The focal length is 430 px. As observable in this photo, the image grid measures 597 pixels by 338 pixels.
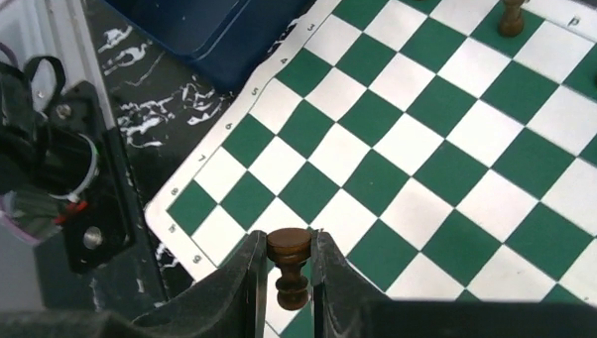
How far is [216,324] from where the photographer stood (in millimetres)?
68

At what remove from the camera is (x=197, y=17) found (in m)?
0.431

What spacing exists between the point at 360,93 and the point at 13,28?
0.472m

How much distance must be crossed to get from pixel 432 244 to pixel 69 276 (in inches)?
12.79

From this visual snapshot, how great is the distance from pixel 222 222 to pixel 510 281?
0.705ft

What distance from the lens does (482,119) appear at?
0.972ft

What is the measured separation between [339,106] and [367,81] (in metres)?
0.029

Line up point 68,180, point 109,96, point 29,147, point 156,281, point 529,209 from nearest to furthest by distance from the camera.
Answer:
1. point 529,209
2. point 29,147
3. point 156,281
4. point 68,180
5. point 109,96

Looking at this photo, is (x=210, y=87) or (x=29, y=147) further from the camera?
(x=210, y=87)

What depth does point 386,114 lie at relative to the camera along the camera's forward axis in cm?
32.5

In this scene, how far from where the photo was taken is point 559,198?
0.263m

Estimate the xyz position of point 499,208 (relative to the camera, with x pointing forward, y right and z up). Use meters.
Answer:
(0.274, 0.131, -0.026)

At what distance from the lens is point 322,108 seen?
0.346m

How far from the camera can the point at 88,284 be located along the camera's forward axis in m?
0.385

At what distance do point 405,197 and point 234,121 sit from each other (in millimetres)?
163

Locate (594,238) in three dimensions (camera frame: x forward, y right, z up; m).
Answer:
(0.249, 0.178, -0.042)

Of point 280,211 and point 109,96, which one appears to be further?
point 109,96

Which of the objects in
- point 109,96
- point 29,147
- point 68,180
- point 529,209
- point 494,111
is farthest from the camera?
point 109,96

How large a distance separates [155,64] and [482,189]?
12.95 inches

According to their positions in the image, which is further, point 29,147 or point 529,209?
point 29,147

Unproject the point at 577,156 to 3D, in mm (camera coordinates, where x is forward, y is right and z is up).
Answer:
(267, 178, 8)

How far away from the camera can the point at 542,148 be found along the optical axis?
27.6cm

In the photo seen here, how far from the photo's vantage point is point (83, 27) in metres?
0.502
